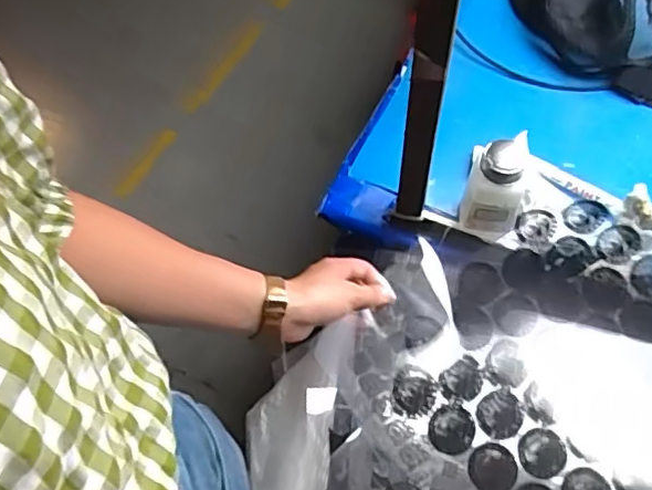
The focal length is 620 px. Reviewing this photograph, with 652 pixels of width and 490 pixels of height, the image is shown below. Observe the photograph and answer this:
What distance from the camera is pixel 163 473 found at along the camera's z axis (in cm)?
32.2

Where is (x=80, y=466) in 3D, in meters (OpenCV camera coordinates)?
(-0.087, 0.078, 0.241)

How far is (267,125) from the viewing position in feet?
6.674

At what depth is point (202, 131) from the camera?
2.184 metres

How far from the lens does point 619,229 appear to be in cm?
59.3

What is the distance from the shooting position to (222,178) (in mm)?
2199

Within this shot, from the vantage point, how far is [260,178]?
79.48 inches

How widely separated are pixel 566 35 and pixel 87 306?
70.9cm

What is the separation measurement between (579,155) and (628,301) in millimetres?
242

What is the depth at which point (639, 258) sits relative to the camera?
1.966 feet

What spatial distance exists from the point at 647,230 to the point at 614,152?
162 millimetres

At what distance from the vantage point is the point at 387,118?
2.637 feet

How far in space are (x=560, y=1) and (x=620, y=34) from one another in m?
0.089

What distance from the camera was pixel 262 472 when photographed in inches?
22.98

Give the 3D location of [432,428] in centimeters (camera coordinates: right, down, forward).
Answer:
(9.7, 16.0, 56.9)

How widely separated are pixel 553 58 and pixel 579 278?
347mm

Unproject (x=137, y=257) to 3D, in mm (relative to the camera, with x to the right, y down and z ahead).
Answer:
(-134, 6, 463)
